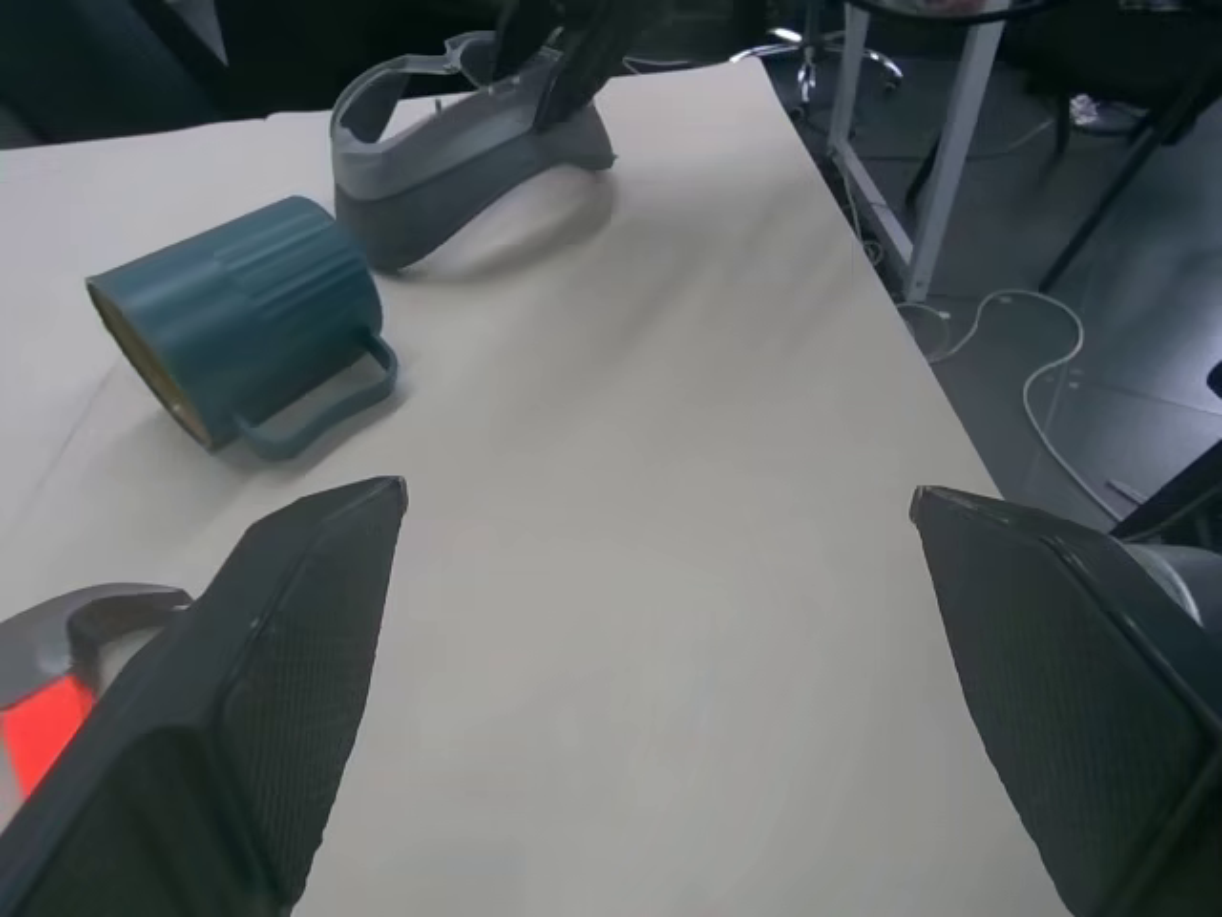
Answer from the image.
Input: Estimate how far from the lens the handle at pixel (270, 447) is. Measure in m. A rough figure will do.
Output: 0.32 meters.
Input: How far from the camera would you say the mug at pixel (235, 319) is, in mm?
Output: 292 millimeters.
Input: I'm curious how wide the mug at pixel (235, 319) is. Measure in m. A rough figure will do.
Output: 0.10 meters.
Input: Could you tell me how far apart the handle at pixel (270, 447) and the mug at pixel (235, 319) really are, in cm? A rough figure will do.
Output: 6 centimeters.
